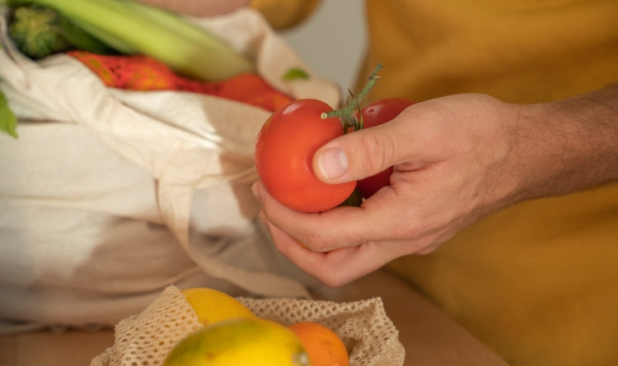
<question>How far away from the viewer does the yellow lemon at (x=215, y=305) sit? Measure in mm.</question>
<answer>Around 508 mm.</answer>
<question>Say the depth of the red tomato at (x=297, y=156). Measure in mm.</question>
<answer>That's 526 mm.</answer>
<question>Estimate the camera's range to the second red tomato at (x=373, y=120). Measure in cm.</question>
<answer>Approximately 60.2 cm.</answer>
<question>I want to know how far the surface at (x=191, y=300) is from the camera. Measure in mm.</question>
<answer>Roughly 511 mm from the viewpoint.</answer>
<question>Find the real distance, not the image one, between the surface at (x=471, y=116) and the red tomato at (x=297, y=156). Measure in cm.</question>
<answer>Roughly 11.9 cm.</answer>
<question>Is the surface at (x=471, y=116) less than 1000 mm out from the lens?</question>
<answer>Yes</answer>
